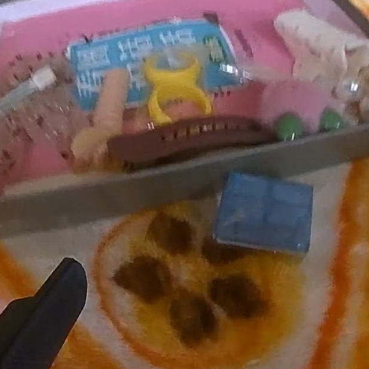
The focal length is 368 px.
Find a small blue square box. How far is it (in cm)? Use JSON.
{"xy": [266, 215], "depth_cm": 16.3}
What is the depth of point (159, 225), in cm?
17.9
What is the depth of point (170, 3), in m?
0.303
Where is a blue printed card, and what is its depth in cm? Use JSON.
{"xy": [135, 56], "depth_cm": 25.1}
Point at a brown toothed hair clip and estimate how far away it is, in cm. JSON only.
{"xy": [188, 140], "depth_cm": 17.9}
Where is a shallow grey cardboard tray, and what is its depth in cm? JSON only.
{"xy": [171, 181], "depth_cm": 16.8}
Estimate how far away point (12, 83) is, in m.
0.190
